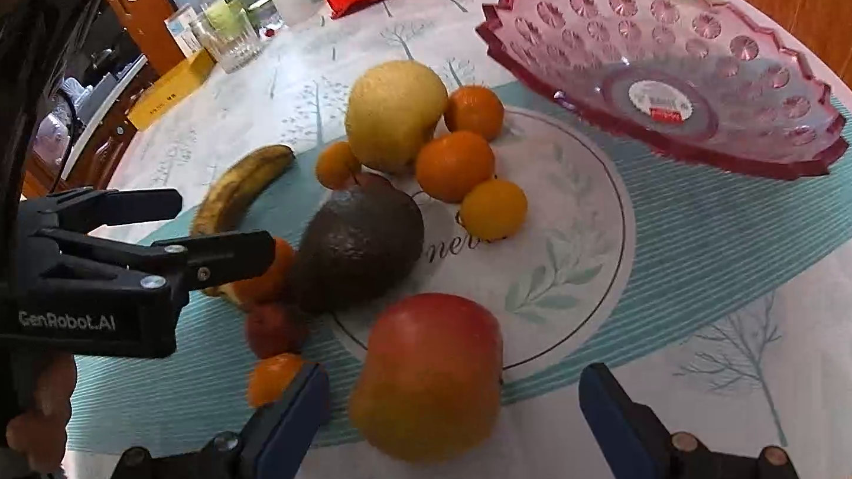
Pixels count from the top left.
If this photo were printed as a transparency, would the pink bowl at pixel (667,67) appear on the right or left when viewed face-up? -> Right.
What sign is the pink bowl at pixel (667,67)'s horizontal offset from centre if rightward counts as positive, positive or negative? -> Positive.
